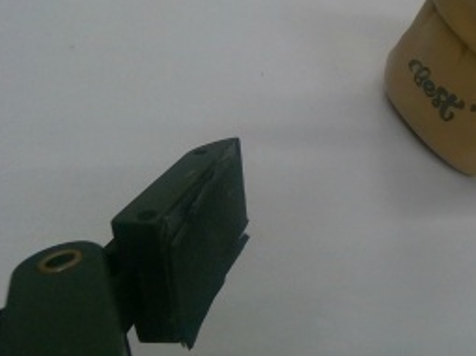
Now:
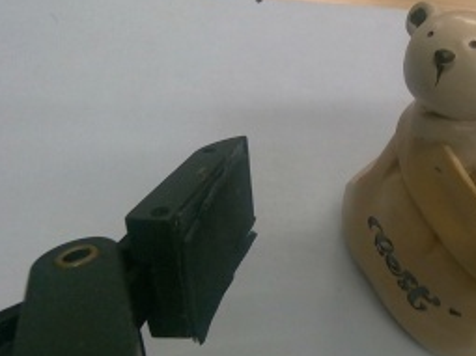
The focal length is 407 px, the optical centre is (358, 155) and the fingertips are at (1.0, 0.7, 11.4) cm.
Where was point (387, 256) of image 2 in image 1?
[424, 83]
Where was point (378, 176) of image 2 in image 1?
[417, 27]
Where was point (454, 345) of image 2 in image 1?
[474, 151]
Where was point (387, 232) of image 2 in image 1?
[425, 62]
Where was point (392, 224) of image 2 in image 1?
[429, 55]
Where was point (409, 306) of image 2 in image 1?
[441, 121]
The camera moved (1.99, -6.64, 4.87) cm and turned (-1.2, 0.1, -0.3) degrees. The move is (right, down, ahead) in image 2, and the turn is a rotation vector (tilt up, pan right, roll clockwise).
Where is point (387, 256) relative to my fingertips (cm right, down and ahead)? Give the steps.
Match in image 1: (424, 83)
Lens distortion: small
Corrected for the turn = (424, 83) rotated by (1.2, -0.1, 0.3) degrees = (424, 75)
Shift in y = 75 - 256 = -181 px
Pixels from centre = 75 - 155 = -80 px
Depth = (focal length * move down - pixels from centre * move ahead) / shift = (407 * (-6.64) - (-80) * 4.87) / (-181) = (-2702.48 - (-389.6)) / (-181) = -2312.88 / (-181) = 12.8 cm
Right of the camera = (x - centre x) * depth / focal length = (387 - 358) * 12.8 / 407 = 0.9 cm
Down from the camera = (y - centre y) * depth / focal length = (256 - 155) * 12.8 / 407 = 3.2 cm
Offset = (right, down, depth) - fingertips = (0.9, 3.2, 12.8) - (1.0, 0.7, 11.4) = (-0.1, 2.5, 1.4) cm
Between the fingers? no
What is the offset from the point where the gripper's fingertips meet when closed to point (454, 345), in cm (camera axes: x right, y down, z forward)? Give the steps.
Match in image 1: (474, 151)
Lens distortion: small
Corrected for the turn = (474, 151) rotated by (1.2, -0.1, 0.3) degrees = (473, 143)
Shift in y = 143 - 345 = -202 px
Pixels from centre = 143 - 155 = -12 px
Depth = (focal length * move down - pixels from centre * move ahead) / shift = (407 * (-6.64) - (-12) * 4.87) / (-202) = (-2702.48 - (-58.44)) / (-202) = -2644.04 / (-202) = 13.1 cm
Right of the camera = (x - centre x) * depth / focal length = (454 - 358) * 13.1 / 407 = 3.1 cm
Down from the camera = (y - centre y) * depth / focal length = (345 - 155) * 13.1 / 407 = 6.1 cm
Offset = (right, down, depth) - fingertips = (3.1, 6.1, 13.1) - (1.0, 0.7, 11.4) = (2.1, 5.4, 1.7) cm
Between the fingers? no
